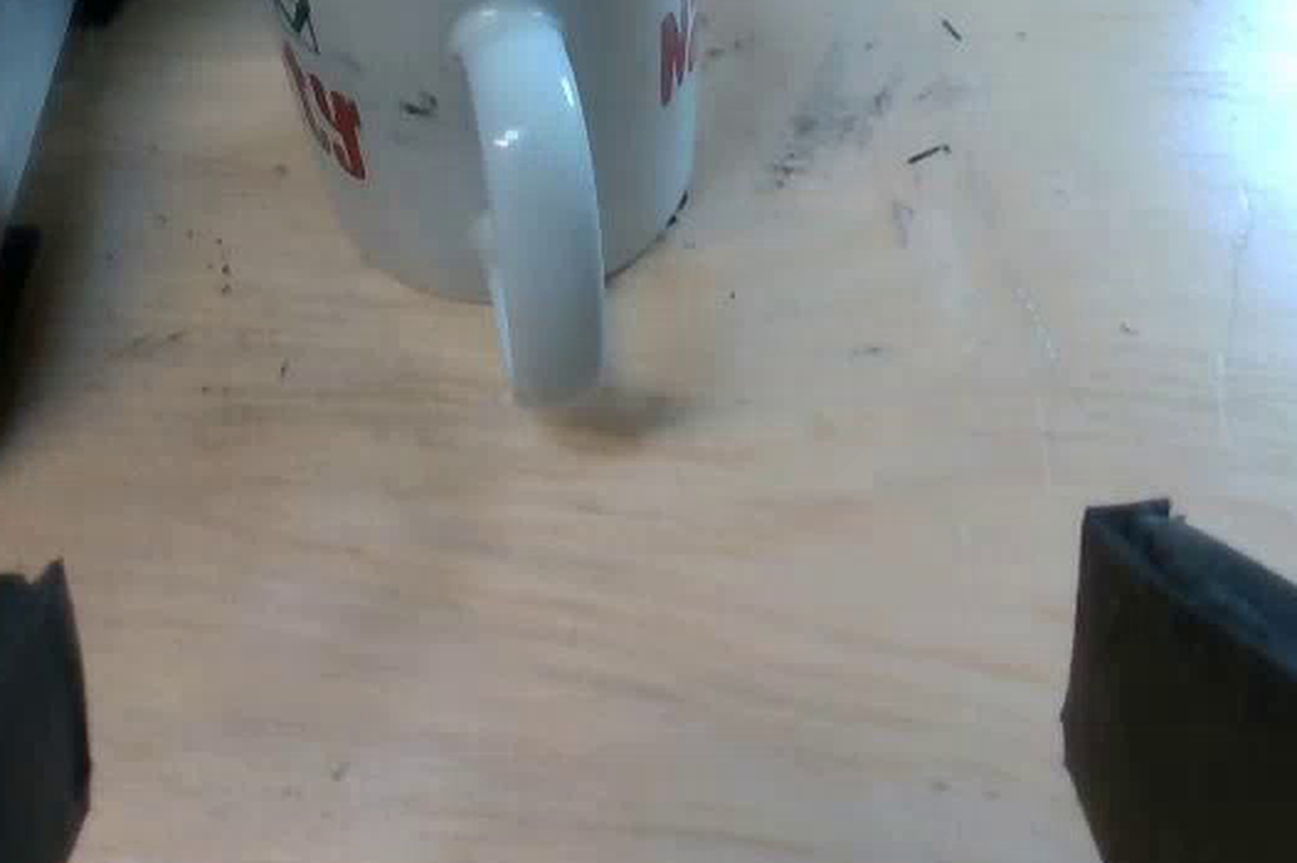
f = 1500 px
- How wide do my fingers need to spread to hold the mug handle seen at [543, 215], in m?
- Looks like 0.017 metres.
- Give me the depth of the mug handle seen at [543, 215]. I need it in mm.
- Roughly 232 millimetres.
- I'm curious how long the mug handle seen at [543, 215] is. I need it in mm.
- Approximately 68 millimetres.
